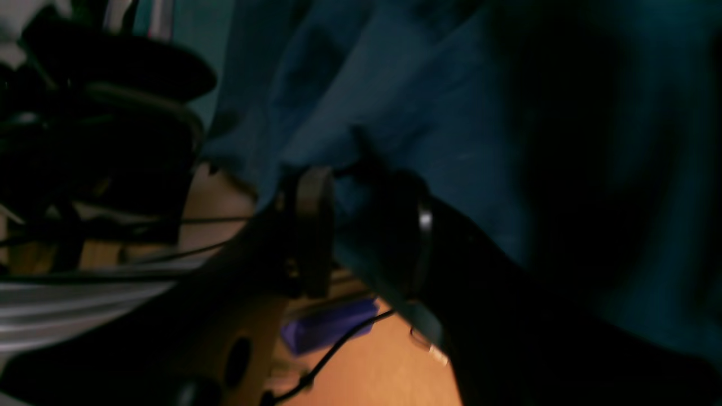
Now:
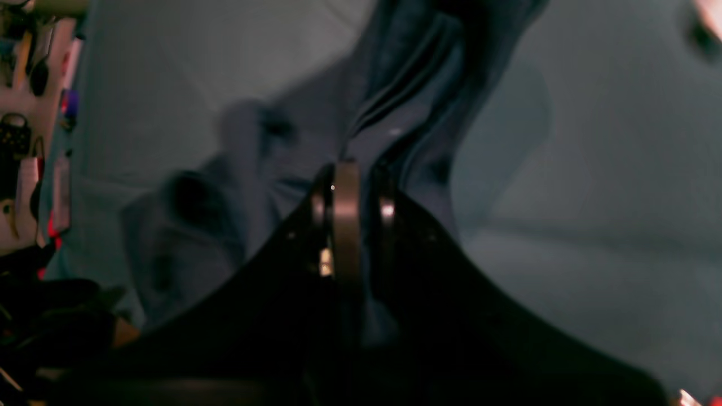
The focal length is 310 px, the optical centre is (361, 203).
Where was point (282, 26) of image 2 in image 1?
out of view
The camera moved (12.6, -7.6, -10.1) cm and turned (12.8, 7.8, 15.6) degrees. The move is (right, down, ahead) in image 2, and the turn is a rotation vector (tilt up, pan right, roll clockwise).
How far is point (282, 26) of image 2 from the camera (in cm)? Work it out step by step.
Match in image 1: out of view, so can't triangulate
Depth ≈ 21.9 cm
